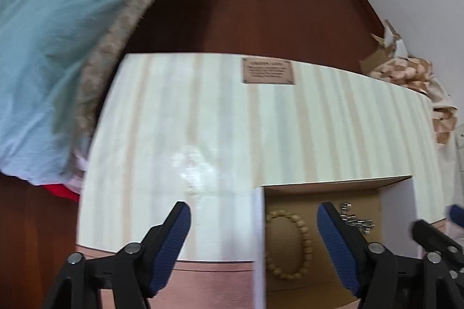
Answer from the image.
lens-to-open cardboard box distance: 213 millimeters
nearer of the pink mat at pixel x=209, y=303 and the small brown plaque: The pink mat
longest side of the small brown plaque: 75 millimeters
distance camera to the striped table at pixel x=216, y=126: 269 millimeters
